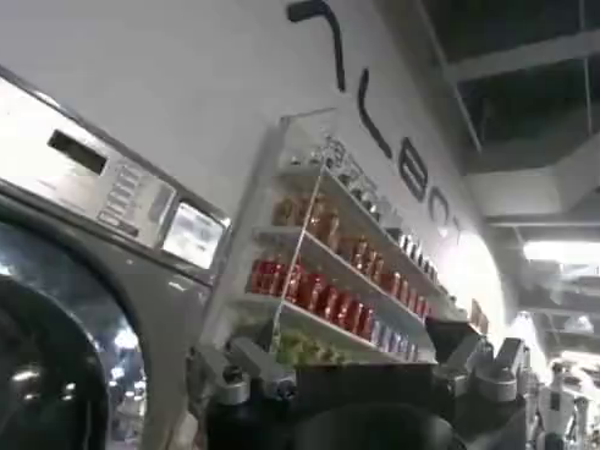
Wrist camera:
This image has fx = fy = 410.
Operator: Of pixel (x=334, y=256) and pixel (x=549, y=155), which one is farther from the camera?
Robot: pixel (x=549, y=155)
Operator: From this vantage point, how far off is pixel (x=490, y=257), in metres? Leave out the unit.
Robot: 4.93
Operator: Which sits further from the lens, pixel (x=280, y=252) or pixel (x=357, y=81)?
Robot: pixel (x=357, y=81)
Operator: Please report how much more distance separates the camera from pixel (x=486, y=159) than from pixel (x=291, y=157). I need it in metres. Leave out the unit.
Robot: 1.88
